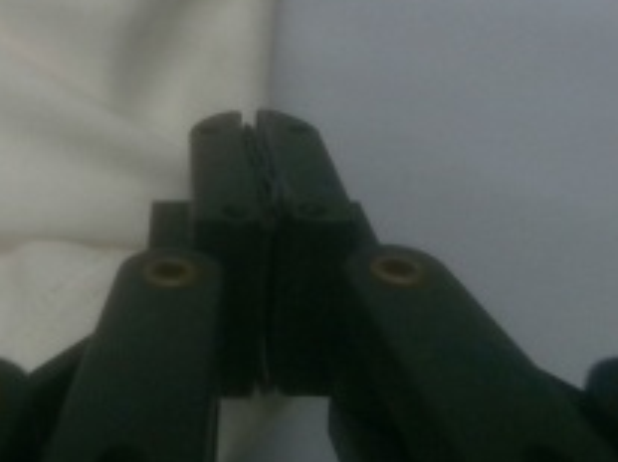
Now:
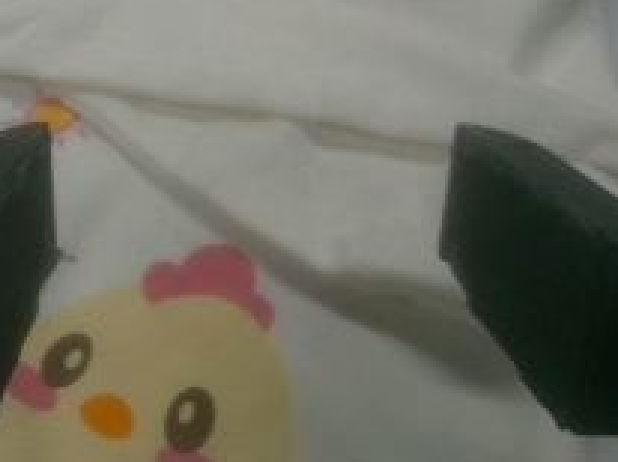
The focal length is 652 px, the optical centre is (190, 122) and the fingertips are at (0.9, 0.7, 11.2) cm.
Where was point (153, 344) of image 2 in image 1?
out of view
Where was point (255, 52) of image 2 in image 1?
out of view
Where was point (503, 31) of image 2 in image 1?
[100, 27]
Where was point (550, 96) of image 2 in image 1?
[163, 152]
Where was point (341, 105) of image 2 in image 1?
out of view
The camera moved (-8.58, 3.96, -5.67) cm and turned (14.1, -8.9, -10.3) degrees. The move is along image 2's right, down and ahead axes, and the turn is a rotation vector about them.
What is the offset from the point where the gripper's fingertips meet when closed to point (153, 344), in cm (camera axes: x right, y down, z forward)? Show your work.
Match in image 1: out of view, so can't triangulate
Depth ~ 14.7 cm
Right of the camera = (x - centre x) * depth / focal length = (153 - 190) * 14.7 / 652 = -0.8 cm
Down from the camera = (y - centre y) * depth / focal length = (344 - 122) * 14.7 / 652 = 5.0 cm
Offset = (right, down, depth) - fingertips = (-0.8, 5.0, 14.7) - (0.9, 0.7, 11.2) = (-1.7, 4.3, 3.5) cm
Would the fingertips close on that exact spot? no
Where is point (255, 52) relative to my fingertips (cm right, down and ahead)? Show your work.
Match in image 1: out of view, so can't triangulate
Depth ~ 20.6 cm
Right of the camera = (x - centre x) * depth / focal length = (255 - 190) * 20.6 / 652 = 2.1 cm
Down from the camera = (y - centre y) * depth / focal length = (52 - 122) * 20.6 / 652 = -2.2 cm
Offset = (right, down, depth) - fingertips = (2.1, -2.2, 20.6) - (0.9, 0.7, 11.2) = (1.2, -2.9, 9.4) cm
Would the fingertips close on that exact spot? no
